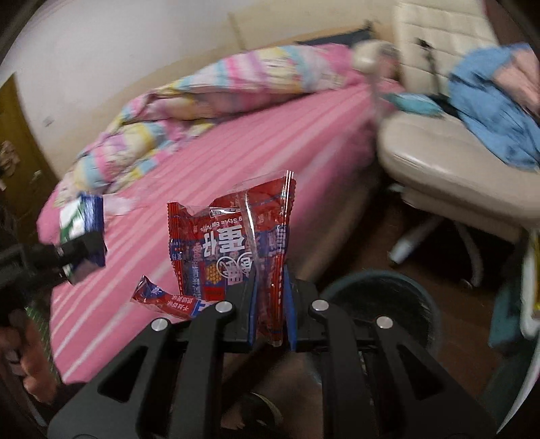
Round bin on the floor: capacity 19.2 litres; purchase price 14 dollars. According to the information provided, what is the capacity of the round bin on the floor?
The capacity of the round bin is 19.2 litres.
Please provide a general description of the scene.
The scene shows a bedroom with a bed, a padded office chair and a round bin on the floor. In the foreground, a gripper holds a crumpled wrapper, and another gripper at the left edge holds a small package. A multicoloured blanket lies along the far side of the bed, and clothing or fabric rests on the chair.
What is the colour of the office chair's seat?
Cream or beige
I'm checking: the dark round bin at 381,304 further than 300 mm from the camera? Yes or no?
Yes
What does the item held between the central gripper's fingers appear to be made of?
Thin, flexible plastic film
